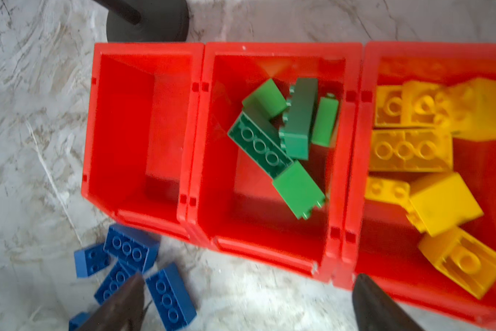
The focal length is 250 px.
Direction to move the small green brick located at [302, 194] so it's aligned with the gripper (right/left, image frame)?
Left
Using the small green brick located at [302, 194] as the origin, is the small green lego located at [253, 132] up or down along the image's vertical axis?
Up
